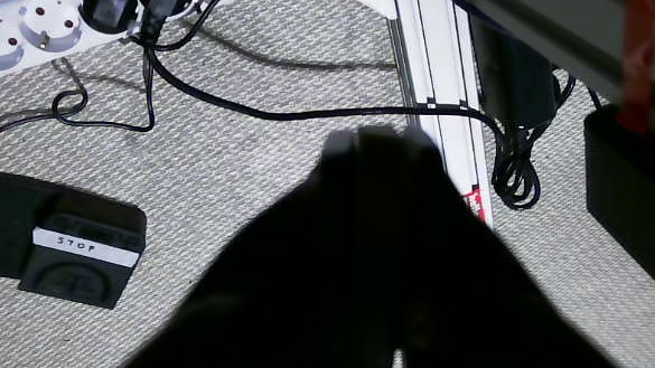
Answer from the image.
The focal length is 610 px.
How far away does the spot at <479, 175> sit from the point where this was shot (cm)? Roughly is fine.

The depth is 66 cm.

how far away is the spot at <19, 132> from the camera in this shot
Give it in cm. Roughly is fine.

I'd estimate 57 cm.

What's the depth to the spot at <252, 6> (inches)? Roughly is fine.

21 in from the camera.

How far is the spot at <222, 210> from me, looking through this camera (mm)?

Maybe 644 mm.

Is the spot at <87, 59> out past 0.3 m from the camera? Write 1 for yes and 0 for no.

1

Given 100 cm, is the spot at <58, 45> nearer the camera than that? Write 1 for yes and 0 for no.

1

